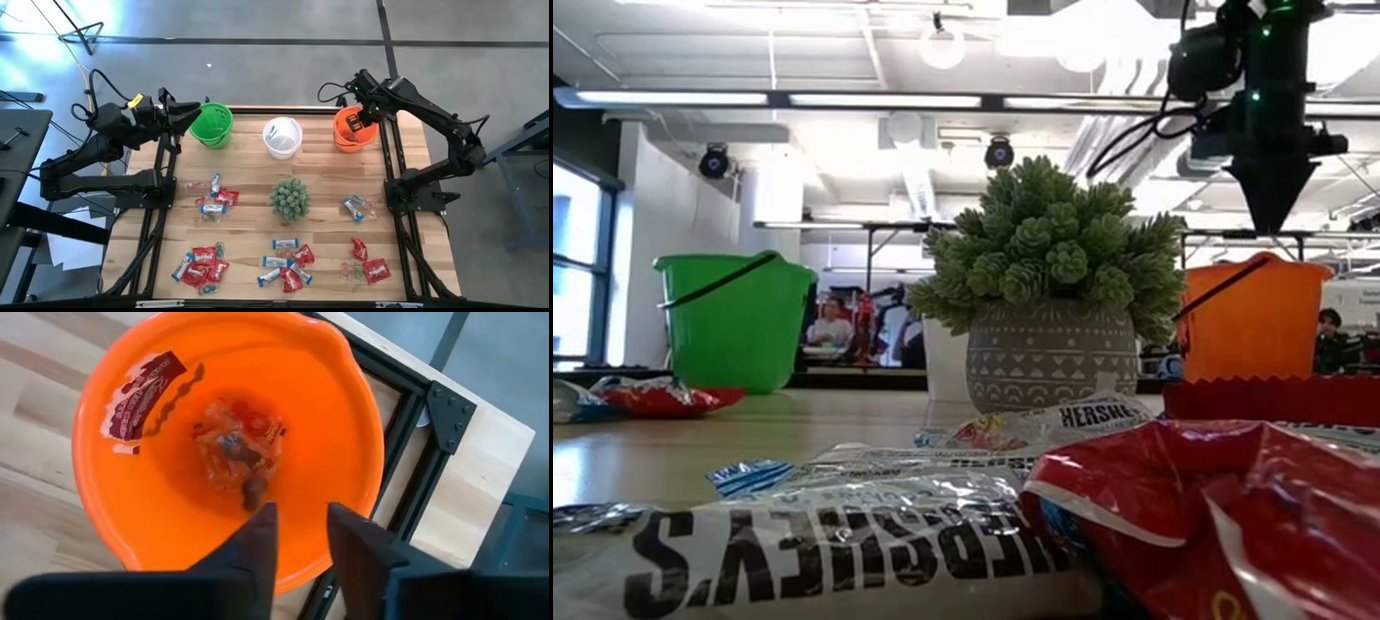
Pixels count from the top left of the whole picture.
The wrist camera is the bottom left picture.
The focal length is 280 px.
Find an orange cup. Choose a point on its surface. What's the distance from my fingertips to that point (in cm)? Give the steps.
Where the fingertips would meet: pixel (307, 513), depth ≈ 10.9 cm
Orange cup: pixel (179, 483), depth ≈ 24.5 cm
Ahead = object depth − fingertip depth = 24.5 − 10.9 = 13.6 cm
Right of the fingertips ≈ -9.9 cm
Down from the fingertips ≈ -0.4 cm
Straight-line distance = √(ahead² + right² + down²) = √(13.6² + (-9.9)² + (-0.4)²) = 16.8 cm
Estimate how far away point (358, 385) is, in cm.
16.0
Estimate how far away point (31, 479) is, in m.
0.253
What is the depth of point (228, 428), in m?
0.264
